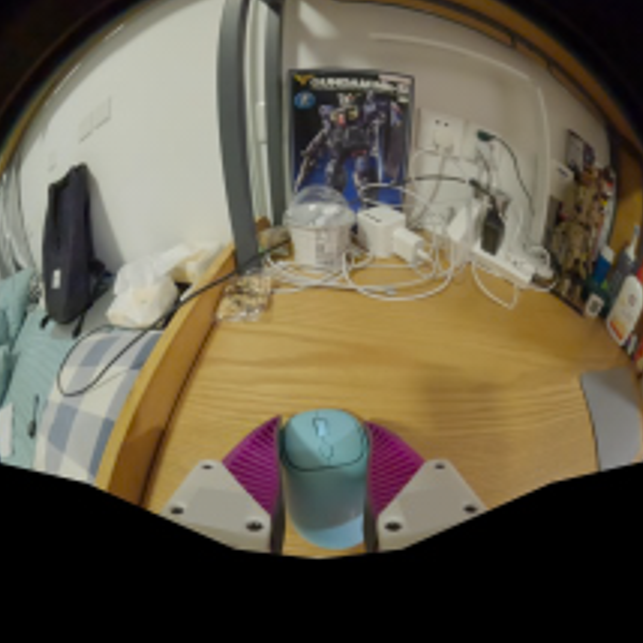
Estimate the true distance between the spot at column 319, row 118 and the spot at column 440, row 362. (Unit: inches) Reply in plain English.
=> That's roughly 16.8 in.
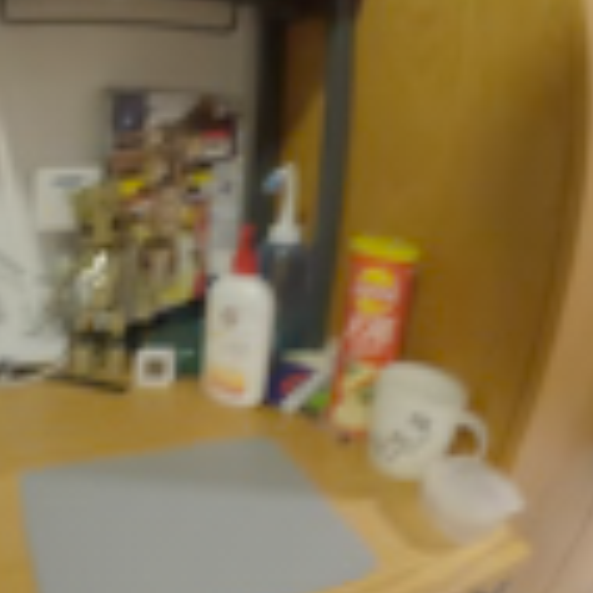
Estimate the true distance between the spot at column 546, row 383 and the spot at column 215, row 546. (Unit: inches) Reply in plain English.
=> That's roughly 13.0 in.
